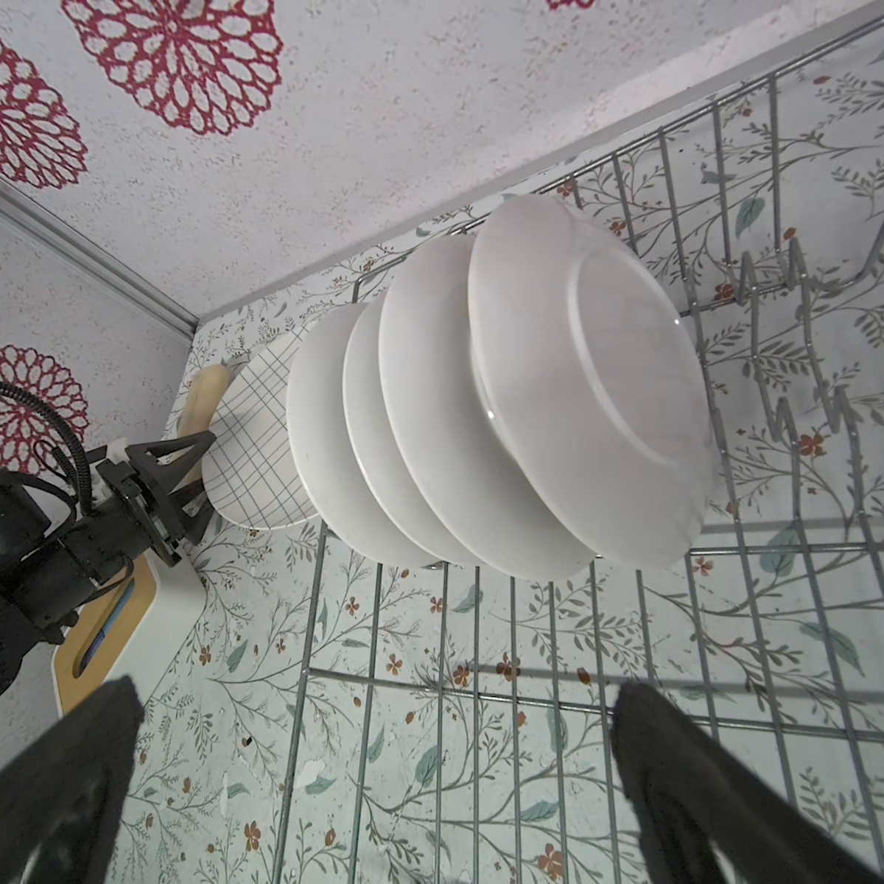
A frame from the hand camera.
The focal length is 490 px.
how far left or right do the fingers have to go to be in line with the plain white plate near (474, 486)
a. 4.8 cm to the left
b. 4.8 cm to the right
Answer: b
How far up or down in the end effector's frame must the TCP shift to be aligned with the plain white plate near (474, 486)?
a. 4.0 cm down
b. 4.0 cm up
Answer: a
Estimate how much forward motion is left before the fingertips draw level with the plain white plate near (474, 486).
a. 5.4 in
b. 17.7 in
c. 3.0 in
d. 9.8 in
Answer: a
